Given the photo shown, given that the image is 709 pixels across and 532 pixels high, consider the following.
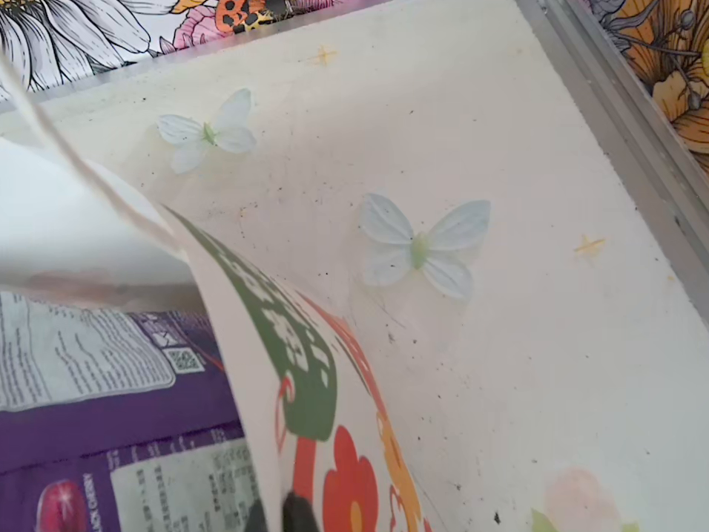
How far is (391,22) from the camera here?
21.81 inches

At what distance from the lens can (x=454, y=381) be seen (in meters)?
0.382

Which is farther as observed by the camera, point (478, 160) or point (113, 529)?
point (478, 160)

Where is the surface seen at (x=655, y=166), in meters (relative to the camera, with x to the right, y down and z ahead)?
(0.255, -0.082, 0.473)

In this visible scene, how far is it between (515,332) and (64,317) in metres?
0.324

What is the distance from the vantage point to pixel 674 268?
16.33 inches

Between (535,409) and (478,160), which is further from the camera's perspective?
(478,160)

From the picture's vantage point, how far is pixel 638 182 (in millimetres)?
458

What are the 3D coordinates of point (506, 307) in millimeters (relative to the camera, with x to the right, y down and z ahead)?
(112, 28, 405)

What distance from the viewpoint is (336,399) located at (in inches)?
5.64

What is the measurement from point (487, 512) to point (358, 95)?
361mm

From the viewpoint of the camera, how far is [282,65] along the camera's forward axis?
0.538m

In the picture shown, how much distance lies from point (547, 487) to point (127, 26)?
585 millimetres

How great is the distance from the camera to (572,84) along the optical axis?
0.518 meters

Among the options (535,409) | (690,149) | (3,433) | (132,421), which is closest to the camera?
(3,433)

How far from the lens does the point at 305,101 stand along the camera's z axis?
51.2cm

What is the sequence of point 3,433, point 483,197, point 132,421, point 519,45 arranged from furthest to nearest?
point 519,45 → point 483,197 → point 132,421 → point 3,433

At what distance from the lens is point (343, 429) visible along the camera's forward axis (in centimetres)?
14.0

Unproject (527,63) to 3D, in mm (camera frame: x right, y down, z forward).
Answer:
(167, -189, 517)

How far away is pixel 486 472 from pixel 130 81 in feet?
1.701

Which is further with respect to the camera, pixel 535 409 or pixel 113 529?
pixel 535 409

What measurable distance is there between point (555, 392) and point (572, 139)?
8.58 inches

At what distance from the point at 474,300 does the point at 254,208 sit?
0.205 meters
